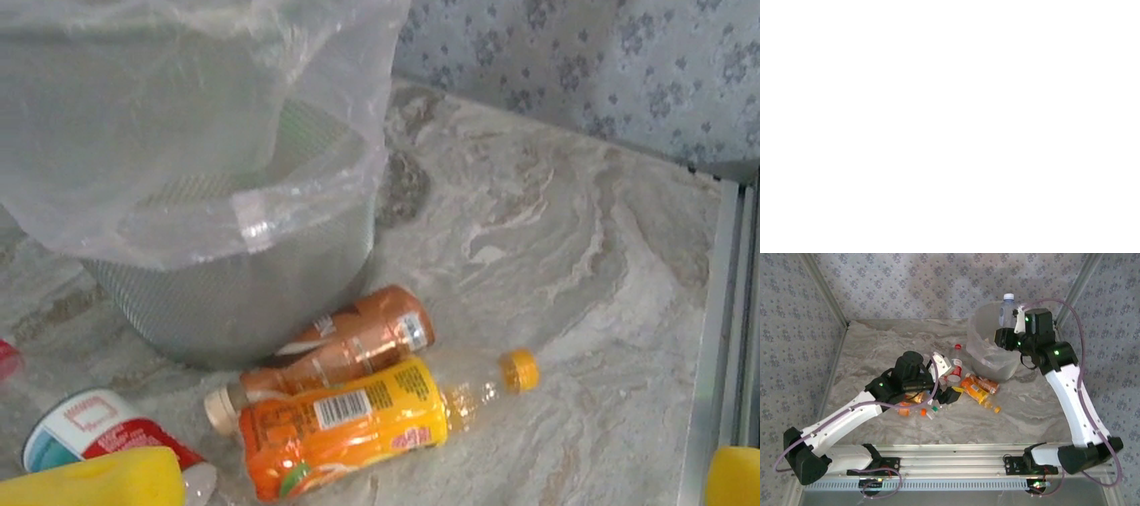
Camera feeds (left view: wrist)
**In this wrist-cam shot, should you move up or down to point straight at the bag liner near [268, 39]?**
up

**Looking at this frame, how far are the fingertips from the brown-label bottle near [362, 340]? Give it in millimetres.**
275 millimeters

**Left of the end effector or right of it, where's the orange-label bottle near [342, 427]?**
left

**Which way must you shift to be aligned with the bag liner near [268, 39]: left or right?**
left

